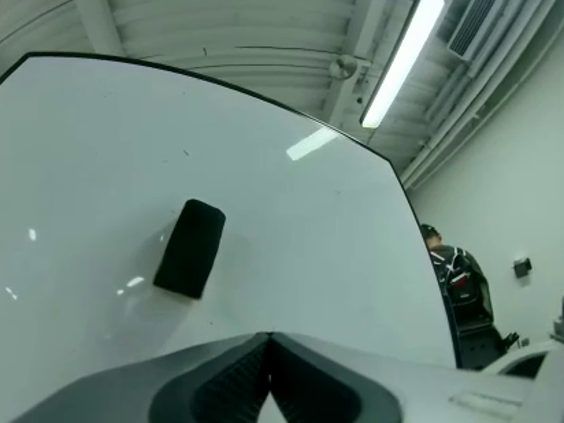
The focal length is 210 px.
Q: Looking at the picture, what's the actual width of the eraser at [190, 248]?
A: 5.1 cm, roughly.
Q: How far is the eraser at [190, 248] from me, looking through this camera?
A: Around 21.1 cm.
